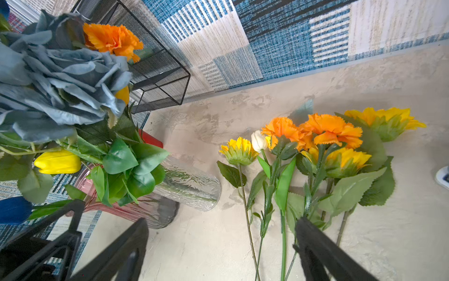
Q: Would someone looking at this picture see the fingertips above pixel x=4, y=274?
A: Yes.
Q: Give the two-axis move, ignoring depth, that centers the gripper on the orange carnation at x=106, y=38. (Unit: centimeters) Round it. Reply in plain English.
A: Go 15 cm left and 10 cm up.
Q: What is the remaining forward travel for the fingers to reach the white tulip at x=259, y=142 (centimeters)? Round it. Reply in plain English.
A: About 24 cm along the axis.
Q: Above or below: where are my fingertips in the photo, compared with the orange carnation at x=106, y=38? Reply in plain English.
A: The fingertips appear below the orange carnation at x=106, y=38 in the photo.
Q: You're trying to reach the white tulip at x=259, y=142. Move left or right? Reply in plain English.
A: Going by the photo, right.
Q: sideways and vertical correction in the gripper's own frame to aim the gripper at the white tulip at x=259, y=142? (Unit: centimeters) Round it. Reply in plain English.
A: Go 8 cm right and 7 cm down.
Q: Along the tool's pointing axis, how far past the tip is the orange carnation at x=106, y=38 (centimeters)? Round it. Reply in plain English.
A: The orange carnation at x=106, y=38: 17 cm.
